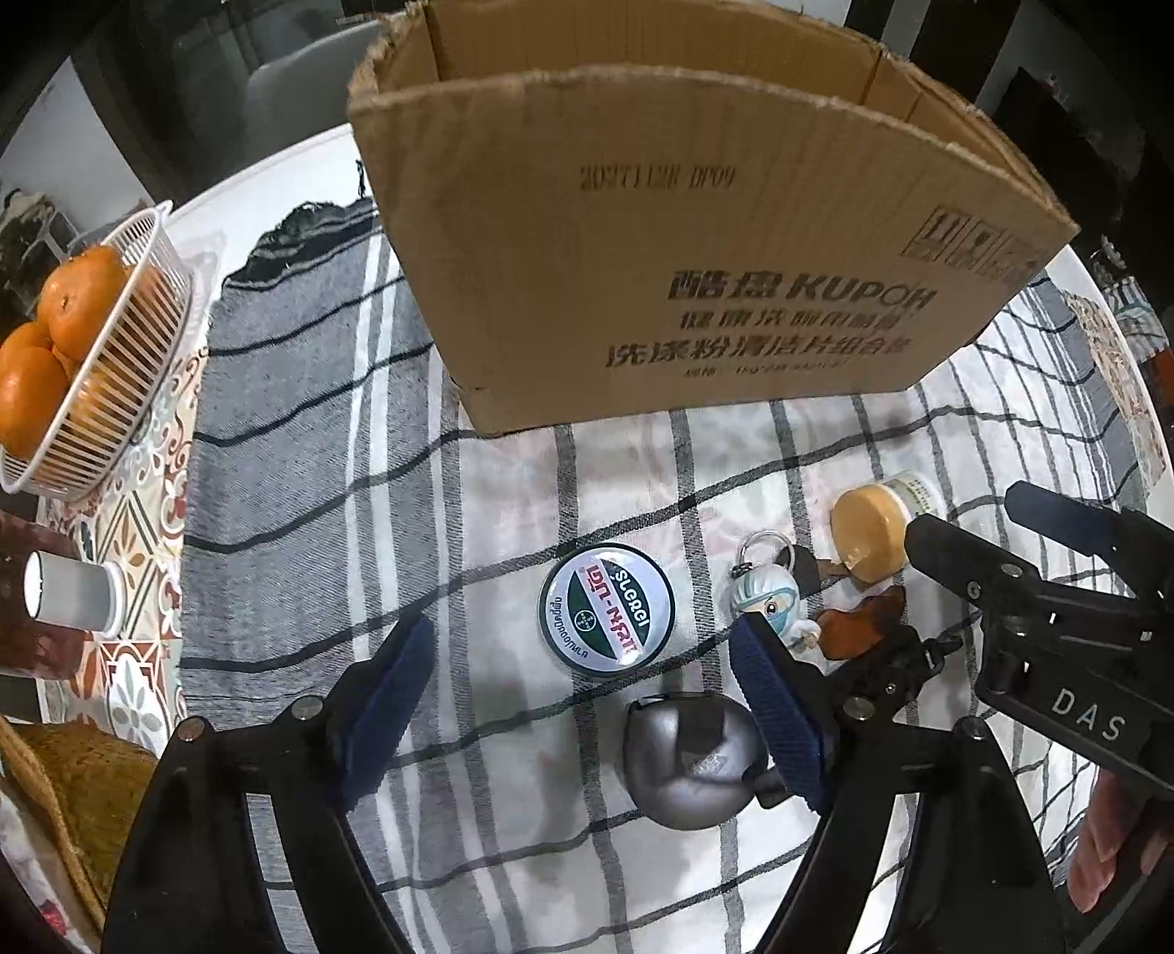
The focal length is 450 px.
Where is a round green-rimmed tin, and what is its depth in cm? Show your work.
Position in the image: (605, 604)
Edges: (542, 630), (671, 589)
Apparent span = sqrt((671 - 542)^2 + (630 - 589)^2) = 135 px
Real span: about 4.7 cm
Depth = focal length * real span / apparent span = 450 * 4.7 / 135 = 15.7 cm
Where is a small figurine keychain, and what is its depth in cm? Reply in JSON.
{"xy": [764, 588], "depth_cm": 14.9}
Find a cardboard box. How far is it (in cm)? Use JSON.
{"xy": [633, 207], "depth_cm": 8.0}
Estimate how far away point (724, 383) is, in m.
0.170
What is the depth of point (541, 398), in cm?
16.0
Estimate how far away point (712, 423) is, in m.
0.192
